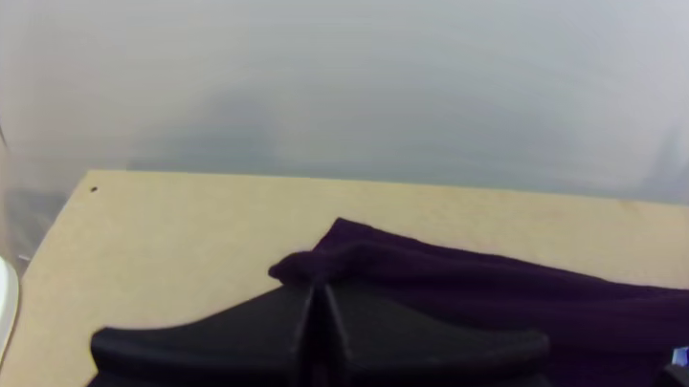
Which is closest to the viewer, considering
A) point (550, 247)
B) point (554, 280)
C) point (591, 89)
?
point (554, 280)

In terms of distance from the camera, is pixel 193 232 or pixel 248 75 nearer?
pixel 193 232

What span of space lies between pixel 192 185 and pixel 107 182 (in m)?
0.088

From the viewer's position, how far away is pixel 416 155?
0.409m

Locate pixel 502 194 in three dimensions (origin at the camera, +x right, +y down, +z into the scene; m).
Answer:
(0.144, 0.001, 0.275)

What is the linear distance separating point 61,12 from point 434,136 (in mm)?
503

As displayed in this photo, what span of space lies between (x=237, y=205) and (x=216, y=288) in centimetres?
7.1

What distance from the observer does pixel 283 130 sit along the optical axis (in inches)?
15.08

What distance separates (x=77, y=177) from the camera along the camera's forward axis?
0.415 m

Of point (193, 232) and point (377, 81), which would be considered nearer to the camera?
point (193, 232)

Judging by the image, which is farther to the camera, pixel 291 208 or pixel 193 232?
pixel 291 208

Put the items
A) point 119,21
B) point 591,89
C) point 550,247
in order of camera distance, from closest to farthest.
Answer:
1. point 550,247
2. point 119,21
3. point 591,89

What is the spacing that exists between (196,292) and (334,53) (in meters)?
0.266

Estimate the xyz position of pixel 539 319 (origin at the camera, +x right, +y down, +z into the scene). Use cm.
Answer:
(13.2, 8.3, 18.1)

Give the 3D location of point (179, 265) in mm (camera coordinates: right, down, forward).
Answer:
(-105, 46, 189)

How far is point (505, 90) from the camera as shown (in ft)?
1.148

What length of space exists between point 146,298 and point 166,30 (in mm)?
284

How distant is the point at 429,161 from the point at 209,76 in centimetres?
28.8

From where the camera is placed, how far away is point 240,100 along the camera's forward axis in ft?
1.165

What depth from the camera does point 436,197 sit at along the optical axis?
26.2cm

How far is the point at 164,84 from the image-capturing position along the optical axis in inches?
13.11

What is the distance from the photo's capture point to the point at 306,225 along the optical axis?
227mm

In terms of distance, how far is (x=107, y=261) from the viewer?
0.181 m
